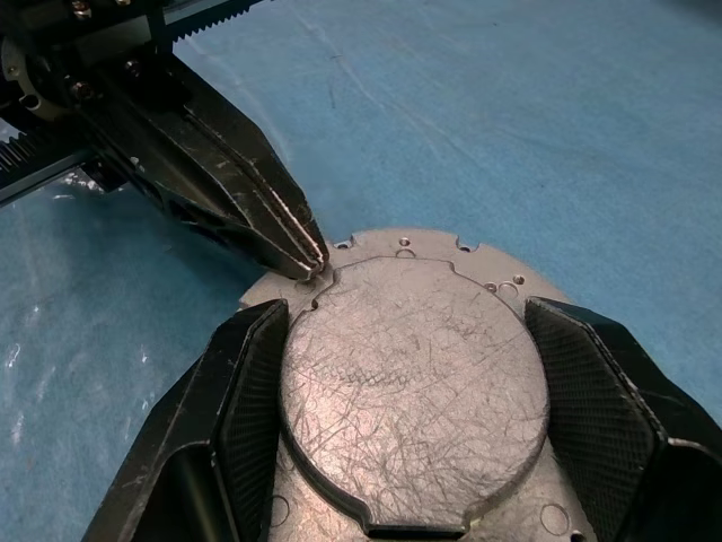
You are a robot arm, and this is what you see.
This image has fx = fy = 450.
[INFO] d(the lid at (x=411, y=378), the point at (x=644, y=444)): 3.9 cm
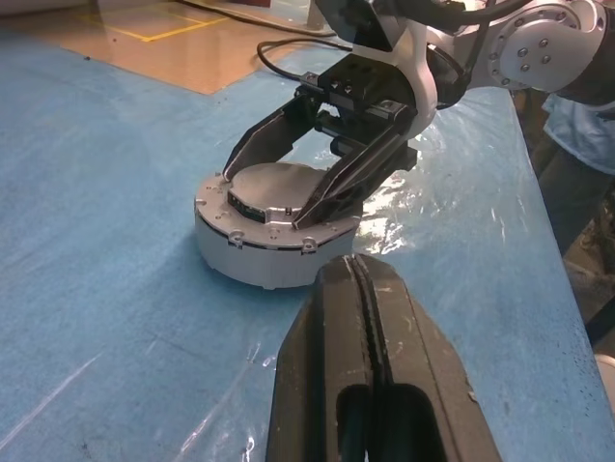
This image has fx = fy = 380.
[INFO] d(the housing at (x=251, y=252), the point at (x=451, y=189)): 22.6 cm
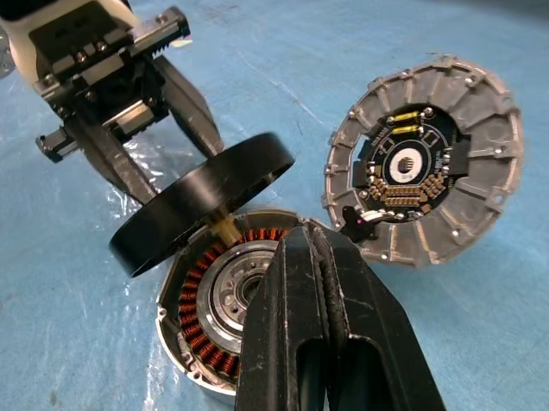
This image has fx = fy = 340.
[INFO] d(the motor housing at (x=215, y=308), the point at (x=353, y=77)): 25.7 cm
